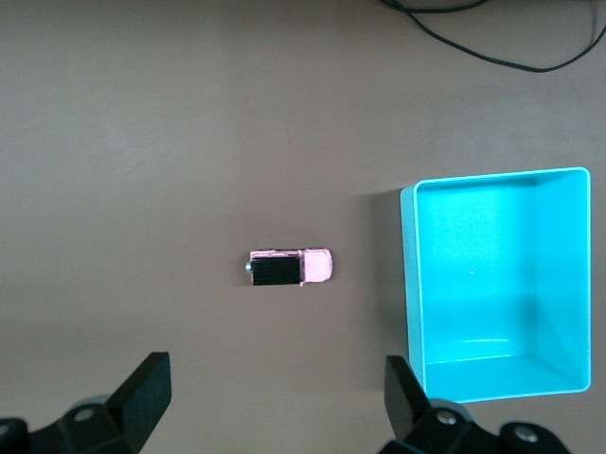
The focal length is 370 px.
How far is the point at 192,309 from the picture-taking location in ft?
1.956

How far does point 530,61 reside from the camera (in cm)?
56.9

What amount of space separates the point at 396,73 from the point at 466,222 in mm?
262

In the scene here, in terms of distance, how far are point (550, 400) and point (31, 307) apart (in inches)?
34.84

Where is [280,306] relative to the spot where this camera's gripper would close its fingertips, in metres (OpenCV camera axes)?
(-0.029, 0.069, 0.436)

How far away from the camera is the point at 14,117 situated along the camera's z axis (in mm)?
560

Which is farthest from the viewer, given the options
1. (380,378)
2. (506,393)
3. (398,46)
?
(380,378)

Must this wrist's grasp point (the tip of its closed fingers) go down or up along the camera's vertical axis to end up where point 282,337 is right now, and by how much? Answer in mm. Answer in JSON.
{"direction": "down", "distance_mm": 120}

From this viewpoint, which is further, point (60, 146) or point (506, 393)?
point (60, 146)

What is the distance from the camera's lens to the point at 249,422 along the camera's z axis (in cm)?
61.8

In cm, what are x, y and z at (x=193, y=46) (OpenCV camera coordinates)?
(-17.0, -27.8, 55.5)

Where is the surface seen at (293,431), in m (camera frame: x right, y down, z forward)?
(-0.021, 0.347, 0.621)

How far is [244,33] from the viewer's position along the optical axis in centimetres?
55.5

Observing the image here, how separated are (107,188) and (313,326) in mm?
397

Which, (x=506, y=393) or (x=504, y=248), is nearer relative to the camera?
(x=506, y=393)

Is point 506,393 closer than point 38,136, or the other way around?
point 506,393

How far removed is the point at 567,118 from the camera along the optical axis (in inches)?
22.79

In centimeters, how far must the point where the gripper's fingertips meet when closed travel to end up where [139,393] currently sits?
6.1

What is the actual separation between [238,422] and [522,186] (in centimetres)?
61.1

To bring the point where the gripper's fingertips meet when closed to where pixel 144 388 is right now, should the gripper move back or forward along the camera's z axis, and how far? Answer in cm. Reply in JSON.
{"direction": "back", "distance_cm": 3.8}

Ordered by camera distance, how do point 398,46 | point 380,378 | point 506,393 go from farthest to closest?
point 380,378
point 398,46
point 506,393

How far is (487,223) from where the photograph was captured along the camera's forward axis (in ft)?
1.943

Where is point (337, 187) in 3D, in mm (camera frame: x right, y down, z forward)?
(51, -65, 582)

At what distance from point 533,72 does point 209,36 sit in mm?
507

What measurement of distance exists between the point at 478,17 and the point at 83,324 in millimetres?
796

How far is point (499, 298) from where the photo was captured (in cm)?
60.7

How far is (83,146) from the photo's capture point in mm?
566
